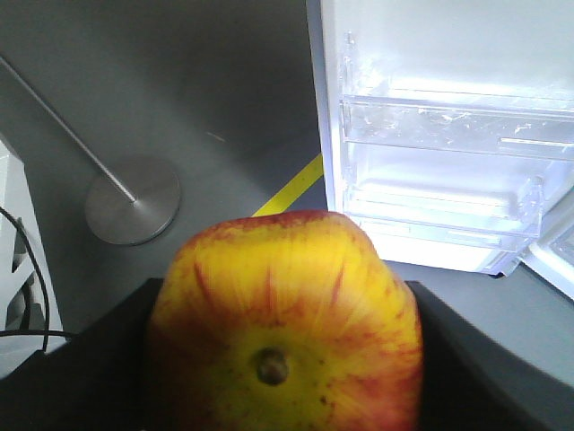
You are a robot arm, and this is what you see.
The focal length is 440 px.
What's the z-distance of pixel column 229, row 17 from the camera? (Unit: m) -> 1.61 meters
What's the z-distance of pixel column 39, row 58 from the camera? (Unit: m) -> 1.64 meters
What's the z-distance of pixel column 190, row 207 from the camera? (Unit: m) -> 1.27 meters
What's the z-distance of pixel column 101, row 178 from the camera? (Unit: m) -> 1.29 meters
What's the z-distance of pixel column 331, row 289 from the camera? (Unit: m) -> 0.09 meters
What's the z-distance of pixel column 134, row 144 from the camera? (Unit: m) -> 1.39 meters
How far does pixel column 190, row 207 sit from pixel column 134, row 144? (Unit: m) -> 0.30 meters
At what distance from the camera does pixel column 334, row 176 appear? (Unit: m) -> 0.69 meters
